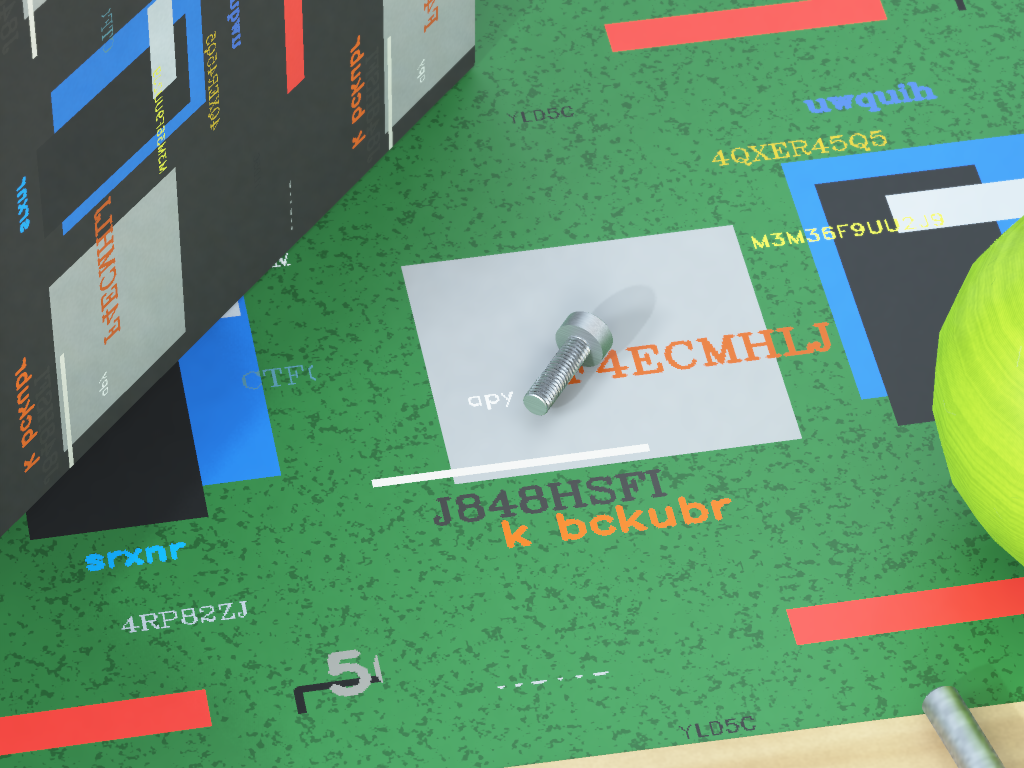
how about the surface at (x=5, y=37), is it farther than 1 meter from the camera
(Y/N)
N.

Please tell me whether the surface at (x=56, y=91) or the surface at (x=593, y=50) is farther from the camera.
The surface at (x=593, y=50).

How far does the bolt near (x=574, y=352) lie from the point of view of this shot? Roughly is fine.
0.78 meters.

